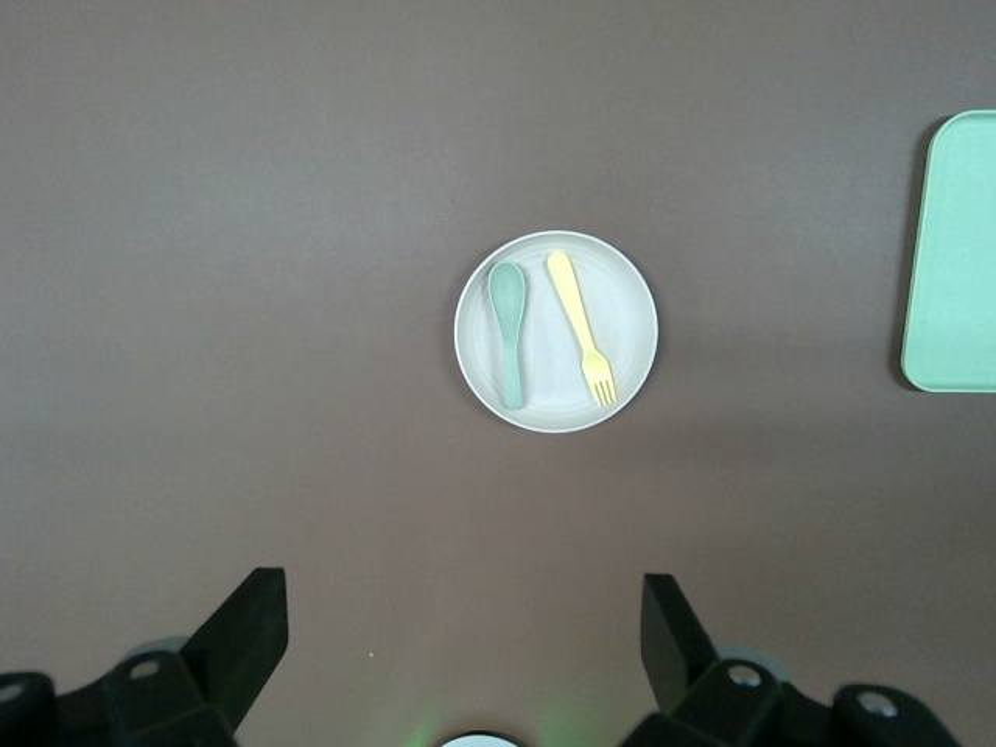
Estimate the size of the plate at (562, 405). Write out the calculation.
Actual size ≈ 20.2 cm
Edges: (455, 331), (657, 331)
Size in pixels = 657 - 455 = 202 px
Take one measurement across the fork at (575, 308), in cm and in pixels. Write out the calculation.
Actual size ≈ 16.0 cm
Edges: (557, 253), (608, 403)
Size in pixels = √((608 - 557)² + (403 - 253)²) = 158 px
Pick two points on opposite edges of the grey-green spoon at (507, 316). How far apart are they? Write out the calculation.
Actual size ≈ 14.8 cm
Edges: (507, 262), (507, 408)
Size in pixels = 408 - 262 = 146 px
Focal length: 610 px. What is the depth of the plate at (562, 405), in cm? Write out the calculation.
Distance from the camera = focal length · actual size / size in pixels = 610 · 20.2 / 202 = 61.0 cm
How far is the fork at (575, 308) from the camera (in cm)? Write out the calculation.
Distance from the camera = focal length · actual size / size in pixels = 610 · 16.0 / 158 = 61.8 cm
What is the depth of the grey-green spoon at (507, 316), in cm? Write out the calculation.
Distance from the camera = focal length · actual size / size in pixels = 610 · 14.8 / 146 = 61.8 cm
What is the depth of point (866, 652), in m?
0.666
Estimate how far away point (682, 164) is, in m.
0.584
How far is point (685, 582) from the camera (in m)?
0.661
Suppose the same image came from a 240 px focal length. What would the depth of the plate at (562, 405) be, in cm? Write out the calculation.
Distance from the camera = focal length · actual size / size in pixels = 240 · 20.2 / 202 = 24.0 cm
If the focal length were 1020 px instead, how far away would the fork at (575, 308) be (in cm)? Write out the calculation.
Distance from the camera = focal length · actual size / size in pixels = 1020 · 16.0 / 158 = 103.3 cm
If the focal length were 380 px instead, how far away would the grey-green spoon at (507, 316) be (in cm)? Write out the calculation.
Distance from the camera = focal length · actual size / size in pixels = 380 · 14.8 / 146 = 38.5 cm
